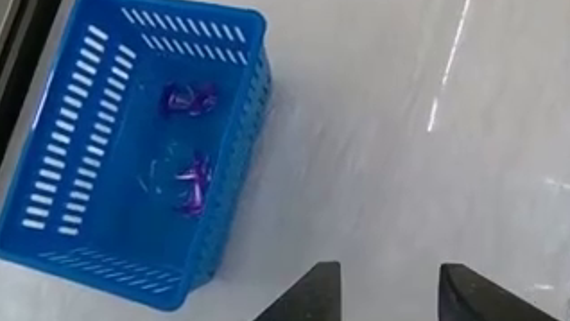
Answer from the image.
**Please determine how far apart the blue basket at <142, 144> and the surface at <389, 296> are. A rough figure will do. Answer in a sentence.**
The vector from the blue basket at <142, 144> to the surface at <389, 296> has a length of 17 centimetres.

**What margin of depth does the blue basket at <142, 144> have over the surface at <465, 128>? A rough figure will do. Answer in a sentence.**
The additional distance from the camera to the blue basket at <142, 144>, beyond the surface at <465, 128>, is 5 centimetres.

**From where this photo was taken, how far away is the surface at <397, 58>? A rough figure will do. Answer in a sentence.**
Looking through the camera, the surface at <397, 58> is about 33 centimetres away.

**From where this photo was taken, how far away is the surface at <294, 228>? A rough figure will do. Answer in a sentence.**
The range from the camera to the surface at <294, 228> is 32 centimetres.

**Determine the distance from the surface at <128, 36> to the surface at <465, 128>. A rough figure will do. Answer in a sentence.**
The straight-line distance between the surface at <128, 36> and the surface at <465, 128> is 20 centimetres.

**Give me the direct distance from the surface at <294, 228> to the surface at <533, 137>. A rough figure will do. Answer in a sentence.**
Going straight from the surface at <294, 228> to the surface at <533, 137> covers 14 centimetres.

